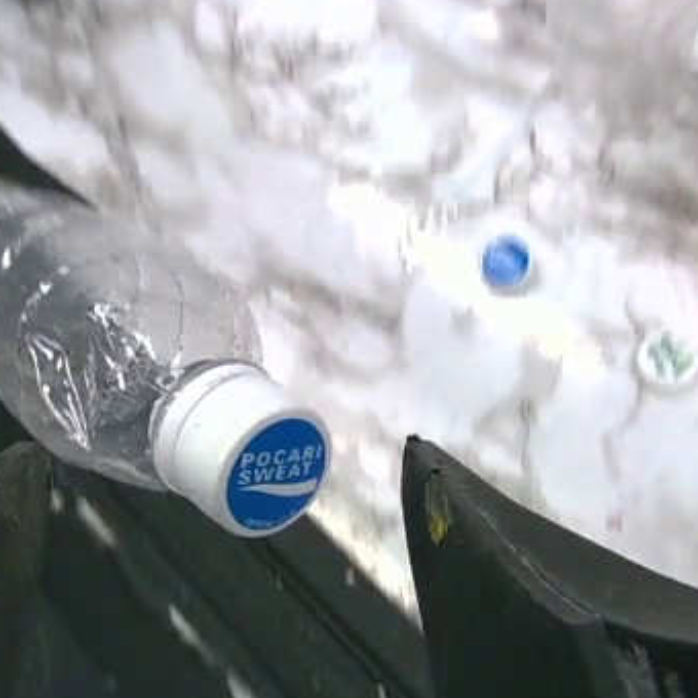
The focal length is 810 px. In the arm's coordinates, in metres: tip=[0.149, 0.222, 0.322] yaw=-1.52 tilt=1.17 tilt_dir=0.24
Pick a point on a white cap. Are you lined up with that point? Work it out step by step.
White cap: pixel (243, 452)
Where the gripper would land if lowered vertically: (222, 461)
Error right in the image ≈ 0.004 m
Error up in the image ≈ 0.002 m
Image right, in the arm's axes = (cos(yaw), sin(yaw)) = (cos(-1.52), sin(-1.52)) = (0.051, -0.999)
Image up, in the arm's axes = (-sin(yaw), cos(yaw)) = (0.999, 0.051)
Move = error right × image right + error up × image up = 0.004 × (0.051, -0.999) + 0.002 × (0.999, 0.051) = (0.002, -0.004) m
Goal = tip + move = (0.149, 0.222) + (0.002, -0.004) = (0.151, 0.218) m
Length of the move = √(0.002² + (-0.004)²) = 0.004 m
Lined up (within 0.02 m)? 0.004 < 0.02, so yes
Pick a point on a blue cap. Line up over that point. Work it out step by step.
Blue cap: pixel (508, 257)
Where the gripper would land if lowered vertically: (222, 461)
Error right in the image ≈ 0.029 m
Error up in the image ≈ 0.142 m
Image right, in the arm's axes = (cos(yaw), sin(yaw)) = (cos(-1.52), sin(-1.52)) = (0.051, -0.999)
Image up, in the arm's axes = (-sin(yaw), cos(yaw)) = (0.999, 0.051)
Move = error right × image right + error up × image up = 0.029 × (0.051, -0.999) + 0.142 × (0.999, 0.051) = (0.143, -0.022) m
Goal = tip + move = (0.149, 0.222) + (0.143, -0.022) = (0.292, 0.200) m
Length of the move = √(0.143² + (-0.022)²) = 0.145 m
Lined up before the move (within 0.02 m)? 0.145 ≥ 0.02, so no
